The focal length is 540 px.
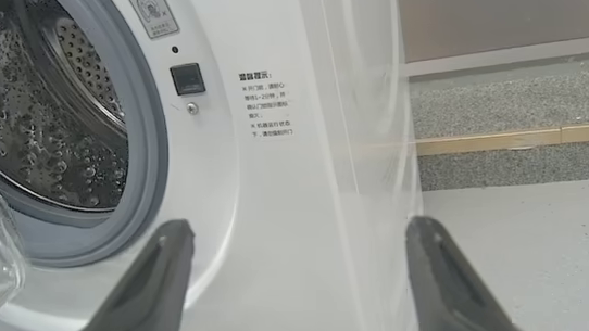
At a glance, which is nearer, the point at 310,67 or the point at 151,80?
the point at 310,67

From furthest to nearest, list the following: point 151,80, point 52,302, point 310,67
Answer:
1. point 52,302
2. point 151,80
3. point 310,67

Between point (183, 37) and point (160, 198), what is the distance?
0.152 metres

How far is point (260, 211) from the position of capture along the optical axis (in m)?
0.417

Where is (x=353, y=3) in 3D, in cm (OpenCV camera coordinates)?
(5.0, -13.9, 45.7)

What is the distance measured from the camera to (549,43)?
120.6cm

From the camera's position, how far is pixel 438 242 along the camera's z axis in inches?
3.77

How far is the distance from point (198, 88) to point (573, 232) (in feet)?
2.482

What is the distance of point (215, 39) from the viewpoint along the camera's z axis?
0.356m

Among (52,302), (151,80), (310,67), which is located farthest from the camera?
(52,302)

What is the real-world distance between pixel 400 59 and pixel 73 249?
470mm

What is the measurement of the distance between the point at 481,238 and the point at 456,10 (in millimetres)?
556

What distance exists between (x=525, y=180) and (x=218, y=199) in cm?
80.3

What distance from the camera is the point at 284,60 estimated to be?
0.351 metres

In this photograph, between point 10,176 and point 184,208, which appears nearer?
point 184,208

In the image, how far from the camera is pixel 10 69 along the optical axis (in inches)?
30.05

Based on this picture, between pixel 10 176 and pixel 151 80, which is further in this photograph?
pixel 10 176

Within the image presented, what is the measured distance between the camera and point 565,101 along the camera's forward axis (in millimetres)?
1086

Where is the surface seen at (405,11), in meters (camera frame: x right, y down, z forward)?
(0.257, -0.358, 1.231)

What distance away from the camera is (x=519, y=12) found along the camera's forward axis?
3.887 ft

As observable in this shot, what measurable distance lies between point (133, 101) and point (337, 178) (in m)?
0.169

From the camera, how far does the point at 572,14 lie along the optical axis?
1.165m

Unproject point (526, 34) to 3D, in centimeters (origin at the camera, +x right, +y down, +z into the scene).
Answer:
(52.8, -30.0, 120.6)
